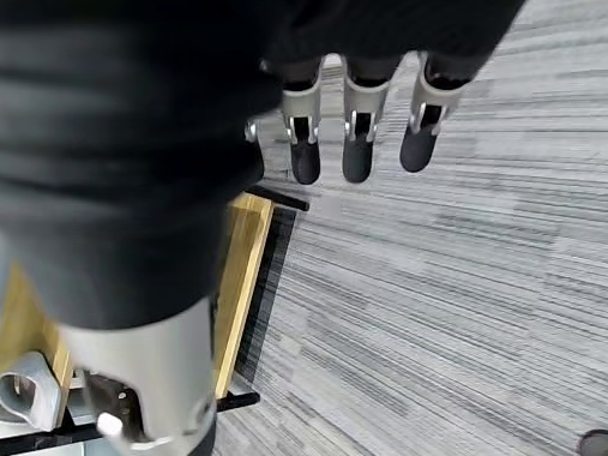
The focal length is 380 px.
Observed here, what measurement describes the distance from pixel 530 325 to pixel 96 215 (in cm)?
68.8

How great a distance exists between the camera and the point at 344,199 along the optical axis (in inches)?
35.44

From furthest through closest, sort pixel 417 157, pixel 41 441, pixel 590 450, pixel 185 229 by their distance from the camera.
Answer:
pixel 41 441 > pixel 590 450 > pixel 417 157 > pixel 185 229

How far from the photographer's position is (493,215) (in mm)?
672

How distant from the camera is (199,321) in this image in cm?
6.5

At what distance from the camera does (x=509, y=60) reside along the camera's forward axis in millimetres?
706

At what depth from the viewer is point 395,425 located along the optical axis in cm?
71.1

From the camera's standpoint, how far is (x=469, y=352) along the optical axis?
65.0cm

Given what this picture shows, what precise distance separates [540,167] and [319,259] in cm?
47.2

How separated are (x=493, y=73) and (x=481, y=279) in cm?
37.0

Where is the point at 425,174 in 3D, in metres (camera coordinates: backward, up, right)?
(-0.775, 0.104, 0.240)

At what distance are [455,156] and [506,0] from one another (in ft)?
2.358

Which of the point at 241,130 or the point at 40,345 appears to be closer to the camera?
the point at 241,130

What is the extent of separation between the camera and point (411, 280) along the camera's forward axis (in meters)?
0.748

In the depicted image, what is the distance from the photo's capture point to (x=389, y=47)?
2.95 inches

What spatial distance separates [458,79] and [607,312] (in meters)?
0.598

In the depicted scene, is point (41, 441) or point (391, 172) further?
point (391, 172)

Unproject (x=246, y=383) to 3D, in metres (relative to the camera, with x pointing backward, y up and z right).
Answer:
(-1.000, -0.426, -0.157)

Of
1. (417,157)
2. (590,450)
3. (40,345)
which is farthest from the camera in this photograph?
(40,345)

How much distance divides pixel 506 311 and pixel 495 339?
0.049 m

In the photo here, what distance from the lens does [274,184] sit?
107.9 cm

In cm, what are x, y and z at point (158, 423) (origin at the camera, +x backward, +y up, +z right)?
(-6.6, -3.6, -2.7)
